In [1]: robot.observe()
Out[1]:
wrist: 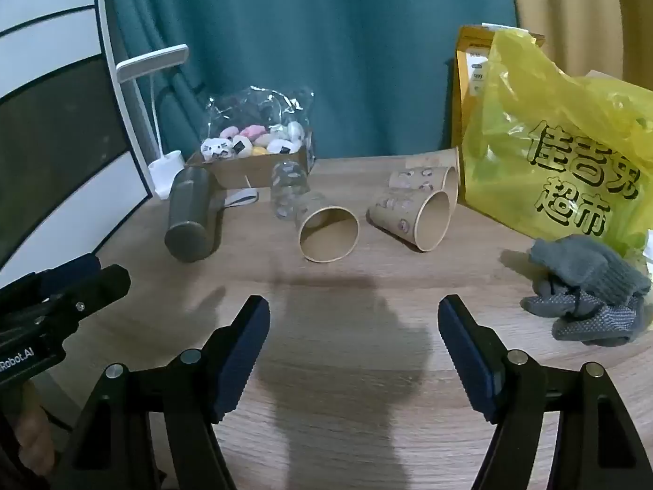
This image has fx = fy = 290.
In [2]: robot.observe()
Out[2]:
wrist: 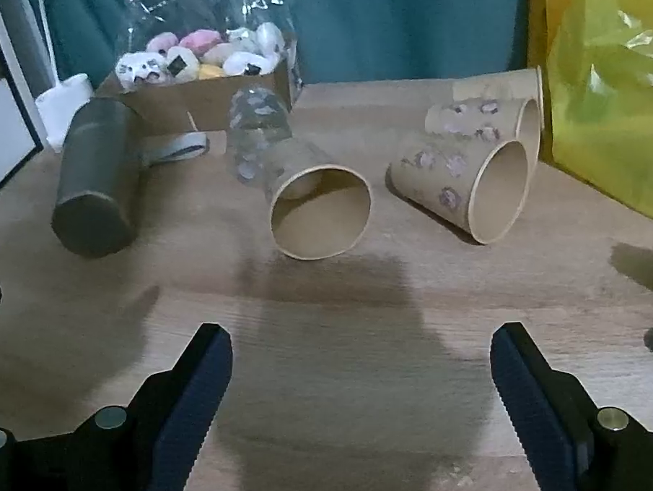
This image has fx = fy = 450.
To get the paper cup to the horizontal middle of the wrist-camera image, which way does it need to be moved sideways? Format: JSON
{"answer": "left"}
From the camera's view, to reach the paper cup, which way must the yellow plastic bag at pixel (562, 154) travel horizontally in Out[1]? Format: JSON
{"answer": "left"}
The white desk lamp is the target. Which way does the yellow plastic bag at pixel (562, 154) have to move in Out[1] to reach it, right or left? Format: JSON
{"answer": "left"}
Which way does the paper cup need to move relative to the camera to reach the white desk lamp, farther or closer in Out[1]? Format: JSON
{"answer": "farther"}
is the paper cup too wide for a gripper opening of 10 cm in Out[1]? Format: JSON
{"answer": false}
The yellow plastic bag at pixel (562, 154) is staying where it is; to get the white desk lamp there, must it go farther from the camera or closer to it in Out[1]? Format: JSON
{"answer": "closer"}
